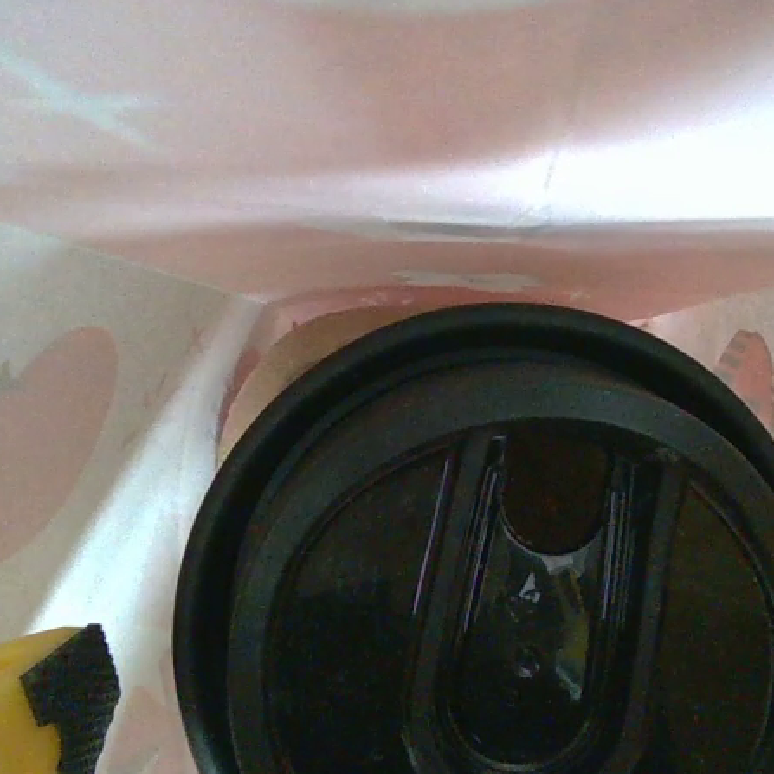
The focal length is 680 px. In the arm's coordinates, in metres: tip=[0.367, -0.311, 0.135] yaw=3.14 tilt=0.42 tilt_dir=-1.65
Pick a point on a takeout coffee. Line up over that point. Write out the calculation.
Takeout coffee: at (509, 582)
Spot straight below the gripper: (442, 649)
Offset right in the picture: about 0.010 m
Offset up in the picture: about 0.009 m
Picture right, in the arm's axes = (cos(yaw), sin(yaw)) = (cos(3.14), sin(3.14)) = (-1.000, 0.002)
Picture up, in the arm's axes = (-sin(yaw), cos(yaw)) = (-0.002, -1.000)
Move = offset right * picture right + offset up * picture up = 0.010 * (-1.000, 0.002) + 0.009 * (-0.002, -1.000) = (-0.010, -0.009) m
Goal = tip + move = (0.367, -0.311) + (-0.010, -0.009) = (0.357, -0.320) m
Length of the move = sqrt((-0.010)^2 + (-0.009)^2) = 0.013 m
Already lined up (within 0.02 m)? 0.013 < 0.02, so yes
